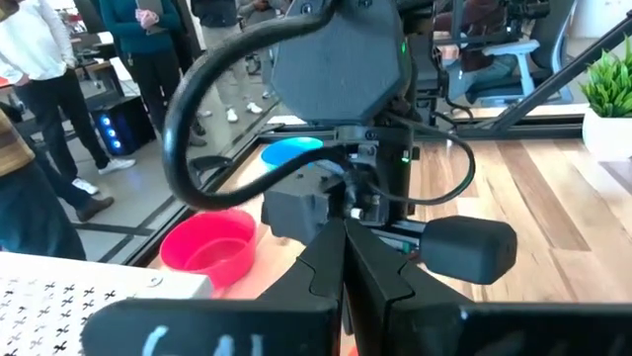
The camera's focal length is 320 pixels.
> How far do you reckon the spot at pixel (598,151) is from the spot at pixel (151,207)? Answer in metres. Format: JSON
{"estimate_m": 2.48}
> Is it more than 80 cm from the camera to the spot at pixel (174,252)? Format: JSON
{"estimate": false}
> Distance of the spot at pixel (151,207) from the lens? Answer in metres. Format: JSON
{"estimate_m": 2.33}
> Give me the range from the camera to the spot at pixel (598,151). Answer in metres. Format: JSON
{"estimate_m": 0.53}
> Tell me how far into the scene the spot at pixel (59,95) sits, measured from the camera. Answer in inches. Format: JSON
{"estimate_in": 94}
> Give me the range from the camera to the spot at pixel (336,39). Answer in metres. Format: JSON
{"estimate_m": 0.15}
